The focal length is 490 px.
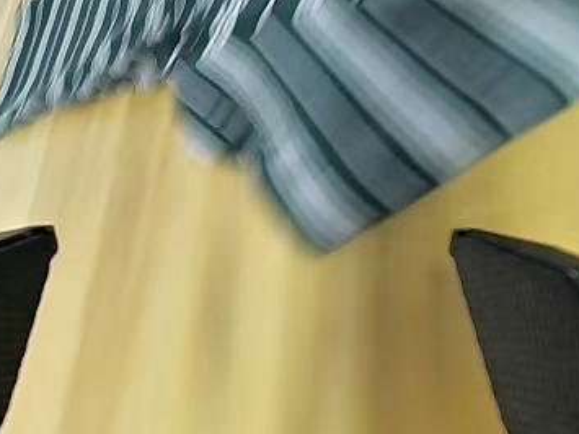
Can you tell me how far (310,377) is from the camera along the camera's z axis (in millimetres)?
132

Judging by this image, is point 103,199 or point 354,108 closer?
point 354,108

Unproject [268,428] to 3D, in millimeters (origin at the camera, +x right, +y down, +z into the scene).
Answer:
(-6, 56, 134)

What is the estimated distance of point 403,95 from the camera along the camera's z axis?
0.454 ft

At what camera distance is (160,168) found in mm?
190

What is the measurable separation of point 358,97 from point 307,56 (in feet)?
0.08

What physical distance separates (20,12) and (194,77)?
0.23 meters

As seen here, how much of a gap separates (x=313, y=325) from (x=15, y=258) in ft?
0.26

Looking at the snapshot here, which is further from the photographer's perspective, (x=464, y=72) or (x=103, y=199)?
(x=103, y=199)

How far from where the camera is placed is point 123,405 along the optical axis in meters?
0.17

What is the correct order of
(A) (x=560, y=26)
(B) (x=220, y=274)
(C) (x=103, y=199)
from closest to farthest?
1. (A) (x=560, y=26)
2. (B) (x=220, y=274)
3. (C) (x=103, y=199)

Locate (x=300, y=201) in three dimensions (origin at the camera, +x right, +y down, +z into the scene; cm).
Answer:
(0.3, -0.5, 14.9)

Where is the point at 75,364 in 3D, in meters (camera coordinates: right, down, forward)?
(-0.081, 0.056, 0.185)

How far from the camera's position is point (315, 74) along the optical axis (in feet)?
0.51

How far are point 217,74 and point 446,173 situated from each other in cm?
9.4

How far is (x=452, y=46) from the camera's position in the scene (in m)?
0.13

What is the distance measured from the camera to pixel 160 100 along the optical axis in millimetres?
202

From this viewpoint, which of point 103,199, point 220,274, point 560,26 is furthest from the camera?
point 103,199

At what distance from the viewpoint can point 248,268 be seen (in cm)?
15.3

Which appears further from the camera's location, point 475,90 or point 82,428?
point 82,428

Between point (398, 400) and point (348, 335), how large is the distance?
19 millimetres

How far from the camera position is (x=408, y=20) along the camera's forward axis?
0.14 m
